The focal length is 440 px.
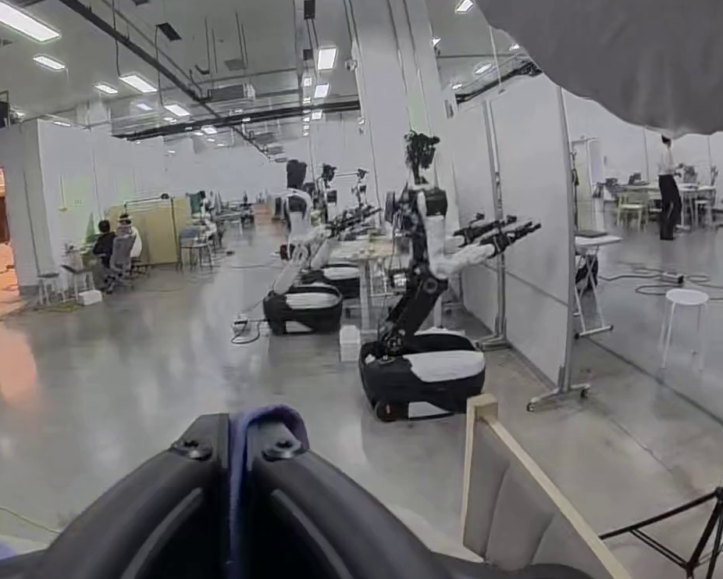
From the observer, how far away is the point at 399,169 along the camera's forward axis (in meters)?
5.59

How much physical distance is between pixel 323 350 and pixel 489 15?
10.360ft

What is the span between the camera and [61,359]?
3.46 meters

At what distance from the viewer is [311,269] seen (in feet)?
14.18

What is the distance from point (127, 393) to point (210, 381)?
626 millimetres

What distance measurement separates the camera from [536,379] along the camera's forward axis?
280.9cm

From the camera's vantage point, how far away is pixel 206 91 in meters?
7.03

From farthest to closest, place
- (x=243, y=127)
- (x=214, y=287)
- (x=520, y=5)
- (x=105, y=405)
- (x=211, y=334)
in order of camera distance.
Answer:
(x=243, y=127) > (x=214, y=287) > (x=211, y=334) > (x=105, y=405) > (x=520, y=5)

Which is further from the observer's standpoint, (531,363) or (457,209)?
(457,209)

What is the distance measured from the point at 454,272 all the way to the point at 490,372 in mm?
1036

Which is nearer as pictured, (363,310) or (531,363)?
(531,363)

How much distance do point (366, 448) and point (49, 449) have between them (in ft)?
5.88

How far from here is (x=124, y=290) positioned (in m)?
6.11

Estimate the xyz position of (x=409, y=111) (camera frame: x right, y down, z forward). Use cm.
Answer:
(71.2, -228.3, 555.8)

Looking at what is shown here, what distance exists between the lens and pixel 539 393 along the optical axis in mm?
2637

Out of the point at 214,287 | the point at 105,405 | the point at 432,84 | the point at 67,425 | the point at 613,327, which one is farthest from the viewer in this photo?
the point at 214,287

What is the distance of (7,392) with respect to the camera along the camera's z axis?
2658 millimetres

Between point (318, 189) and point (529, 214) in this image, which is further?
point (318, 189)

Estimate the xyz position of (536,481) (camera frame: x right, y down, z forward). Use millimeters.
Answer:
(306, 318, 686)

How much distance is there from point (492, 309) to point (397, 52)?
3.80 metres

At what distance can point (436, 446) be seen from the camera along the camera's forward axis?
2.23 metres

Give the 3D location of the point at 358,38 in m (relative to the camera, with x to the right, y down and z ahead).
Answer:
(0.119, -3.341, 5.414)

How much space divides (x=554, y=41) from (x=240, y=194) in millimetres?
6977
